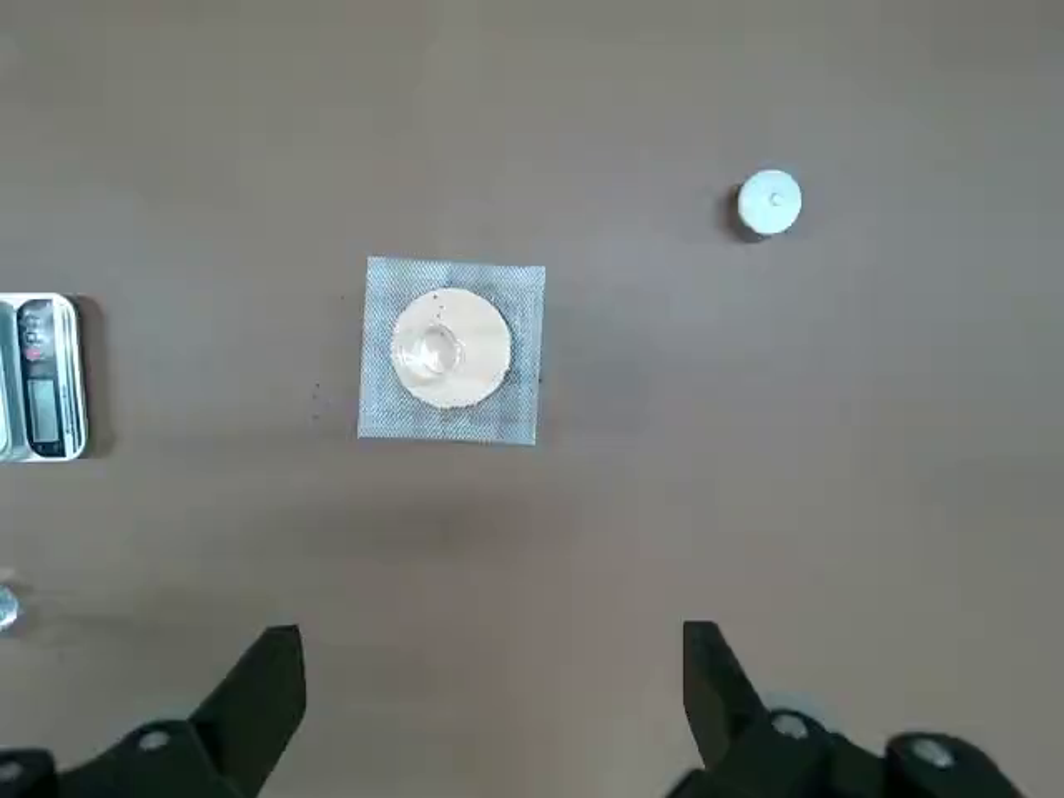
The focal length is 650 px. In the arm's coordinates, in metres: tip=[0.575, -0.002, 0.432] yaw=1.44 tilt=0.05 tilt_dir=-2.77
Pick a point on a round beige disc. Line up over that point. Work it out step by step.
Round beige disc: pixel (449, 336)
Spot straight below the gripper: (533, 446)
Error right in the picture ≈ -0.057 m
Error up in the picture ≈ 0.078 m
Picture right, in the arm's axes = (cos(yaw), sin(yaw)) = (cos(1.44), sin(1.44)) = (0.130, 0.991)
Picture up, in the arm's axes = (-sin(yaw), cos(yaw)) = (-0.991, 0.130)
Move = error right × picture right + error up × picture up = -0.057 × (0.130, 0.991) + 0.078 × (-0.991, 0.130) = (-0.085, -0.046) m
New position = tip + move = (0.575, -0.002) + (-0.085, -0.046) = (0.490, -0.048) m
Distance to move = √((-0.085)² + (-0.046)²) = 0.097 m
Already lined up (within 0.02 m)? 0.097 ≥ 0.02, so no
